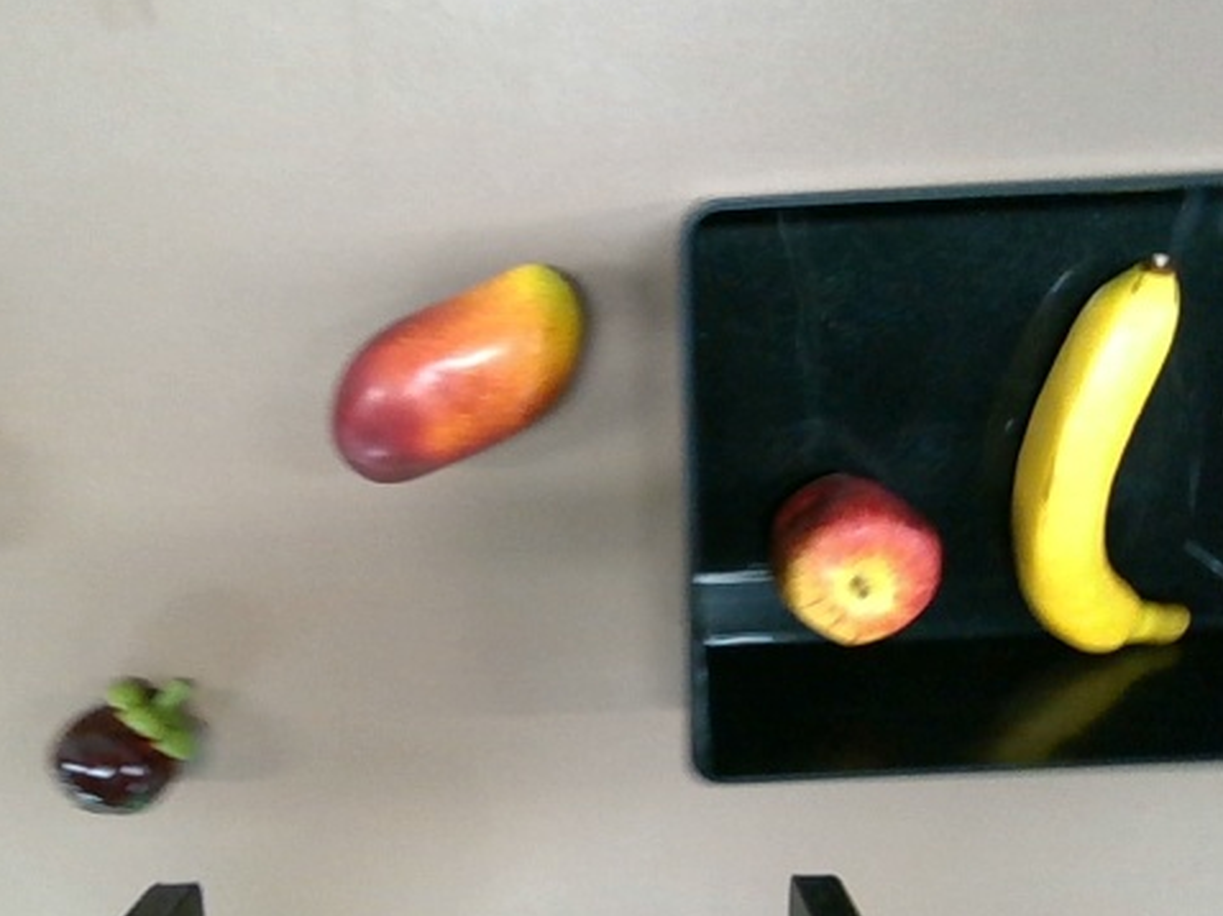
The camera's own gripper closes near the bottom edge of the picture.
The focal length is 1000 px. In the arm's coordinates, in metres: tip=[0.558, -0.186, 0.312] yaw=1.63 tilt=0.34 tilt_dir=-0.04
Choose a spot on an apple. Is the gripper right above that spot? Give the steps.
Apple: at (855, 561)
Spot straight below the gripper: (562, 397)
Offset right in the image ≈ 0.125 m
Offset up in the image ≈ -0.067 m
Image right, in the arm's axes = (cos(yaw), sin(yaw)) = (cos(1.63), sin(1.63)) = (-0.059, 0.998)
Image up, in the arm's axes = (-sin(yaw), cos(yaw)) = (-0.998, -0.059)
Move = offset right × image right + offset up × image up = 0.125 × (-0.059, 0.998) + (-0.067) × (-0.998, -0.059) = (0.059, 0.129) m
Target = tip + move = (0.558, -0.186) + (0.059, 0.129) = (0.617, -0.057) m
Distance to move = √(0.059² + 0.129²) = 0.142 m
Lined up (within 0.02 m)? 0.142 ≥ 0.02, so no
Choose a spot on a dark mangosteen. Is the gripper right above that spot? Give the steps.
Dark mangosteen: at (121, 745)
Spot straight below the gripper: (562, 397)
Offset right in the image ≈ -0.224 m
Offset up in the image ≈ -0.176 m
Image right, in the arm's axes = (cos(yaw), sin(yaw)) = (cos(1.63), sin(1.63)) = (-0.059, 0.998)
Image up, in the arm's axes = (-sin(yaw), cos(yaw)) = (-0.998, -0.059)
Move = offset right × image right + offset up × image up = -0.224 × (-0.059, 0.998) + (-0.176) × (-0.998, -0.059) = (0.189, -0.213) m
Target = tip + move = (0.558, -0.186) + (0.189, -0.213) = (0.747, -0.399) m
Distance to move = √(0.189² + (-0.213)²) = 0.285 m
Lined up (within 0.02 m)? 0.285 ≥ 0.02, so no
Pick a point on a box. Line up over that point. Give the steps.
Box: at (863, 339)
Spot straight below the gripper: (562, 397)
Offset right in the image ≈ 0.135 m
Offset up in the image ≈ 0.015 m
Image right, in the arm's axes = (cos(yaw), sin(yaw)) = (cos(1.63), sin(1.63)) = (-0.059, 0.998)
Image up, in the arm's axes = (-sin(yaw), cos(yaw)) = (-0.998, -0.059)
Move = offset right × image right + offset up × image up = 0.135 × (-0.059, 0.998) + 0.015 × (-0.998, -0.059) = (-0.023, 0.134) m
Target = tip + move = (0.558, -0.186) + (-0.023, 0.134) = (0.535, -0.052) m
Distance to move = √((-0.023)² + 0.134²) = 0.136 m
Lined up before the move (within 0.02 m)? 0.136 ≥ 0.02, so no
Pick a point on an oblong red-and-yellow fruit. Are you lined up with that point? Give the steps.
Oblong red-and-yellow fruit: at (459, 372)
Spot straight below the gripper: (562, 397)
Offset right in the image ≈ -0.041 m
Offset up in the image ≈ 0.016 m
Image right, in the arm's axes = (cos(yaw), sin(yaw)) = (cos(1.63), sin(1.63)) = (-0.059, 0.998)
Image up, in the arm's axes = (-sin(yaw), cos(yaw)) = (-0.998, -0.059)
Move = offset right × image right + offset up × image up = -0.041 × (-0.059, 0.998) + 0.016 × (-0.998, -0.059) = (-0.014, -0.042) m
Target = tip + move = (0.558, -0.186) + (-0.014, -0.042) = (0.544, -0.228) m
Distance to move = √((-0.014)² + (-0.042)²) = 0.044 m
Lined up (within 0.02 m)? 0.044 ≥ 0.02, so no
